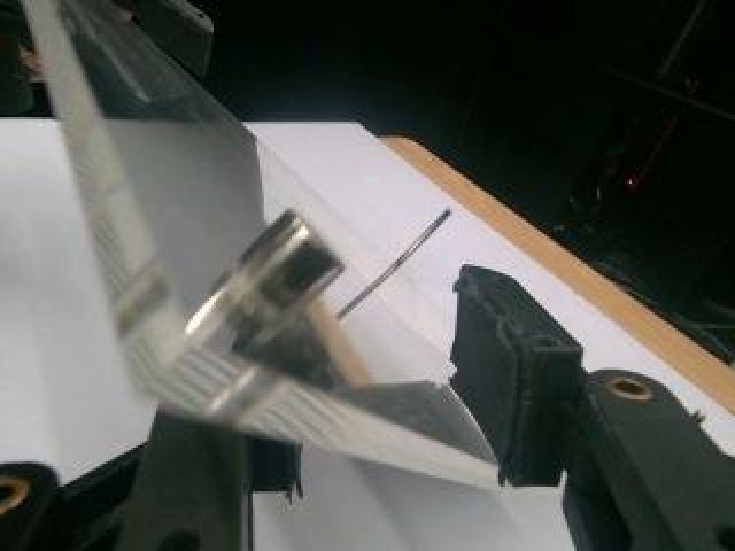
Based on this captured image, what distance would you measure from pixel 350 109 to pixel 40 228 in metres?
1.020

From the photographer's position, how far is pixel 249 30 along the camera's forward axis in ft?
3.299

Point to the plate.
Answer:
(187,242)

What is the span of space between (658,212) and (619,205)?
0.505ft

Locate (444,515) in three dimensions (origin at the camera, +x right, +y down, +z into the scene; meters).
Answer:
(0.039, 0.123, 0.257)

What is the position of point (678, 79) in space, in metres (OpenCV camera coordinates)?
(1.029, -0.651, 1.703)

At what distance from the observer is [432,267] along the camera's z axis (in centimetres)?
45.0

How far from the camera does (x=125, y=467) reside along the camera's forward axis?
0.207 ft

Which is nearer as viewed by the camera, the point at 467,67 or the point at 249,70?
the point at 249,70

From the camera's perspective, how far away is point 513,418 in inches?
3.05

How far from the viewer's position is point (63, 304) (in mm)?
305

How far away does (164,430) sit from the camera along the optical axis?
6.0 centimetres

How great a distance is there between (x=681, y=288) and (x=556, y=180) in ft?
1.790

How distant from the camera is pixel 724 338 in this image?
174.9 centimetres

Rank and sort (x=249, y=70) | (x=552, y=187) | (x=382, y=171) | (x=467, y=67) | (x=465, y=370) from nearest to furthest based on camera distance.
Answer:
1. (x=465, y=370)
2. (x=382, y=171)
3. (x=249, y=70)
4. (x=467, y=67)
5. (x=552, y=187)

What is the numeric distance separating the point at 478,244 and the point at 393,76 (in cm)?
94.3

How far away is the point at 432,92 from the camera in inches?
55.75

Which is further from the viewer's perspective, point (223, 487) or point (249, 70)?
point (249, 70)
